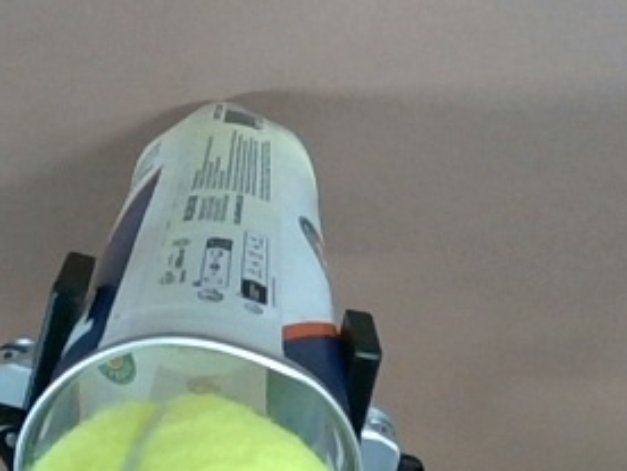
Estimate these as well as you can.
In this photo, of point (187, 292) and point (44, 85), the one closer to the camera is point (187, 292).
The nearer to the camera, of point (437, 69) and the can at (203, 301), is the can at (203, 301).
By my estimate, point (301, 258) is 23.0 centimetres from the camera.
Seen from the camera, point (121, 87) lies further off than point (110, 362) by about 18.2 centimetres.
